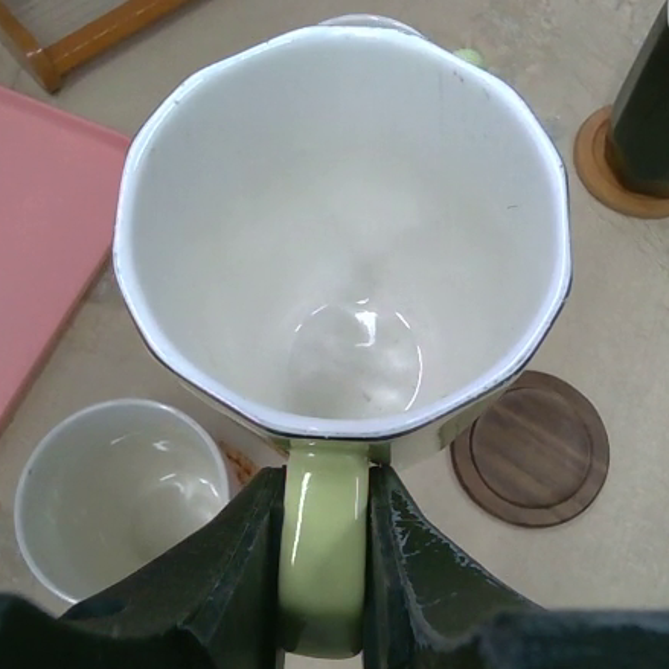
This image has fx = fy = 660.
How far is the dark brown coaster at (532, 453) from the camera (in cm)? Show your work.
True size ≈ 8.8 cm
Opposite edges: (485, 509), (591, 404)
Apparent size = sqrt((591 - 485)^2 + (509 - 404)^2) = 149 px
Depth = focal length * true size / apparent size = 660 * 8.8 / 149 = 39.0 cm
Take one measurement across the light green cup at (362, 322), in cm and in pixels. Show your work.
True size ≈ 6.8 cm
Opposite edges: (203, 395), (567, 230)
Apparent size = sqrt((567 - 203)^2 + (395 - 230)^2) = 400 px
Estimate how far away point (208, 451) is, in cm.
26.7
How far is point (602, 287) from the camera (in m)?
0.409
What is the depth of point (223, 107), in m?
0.126
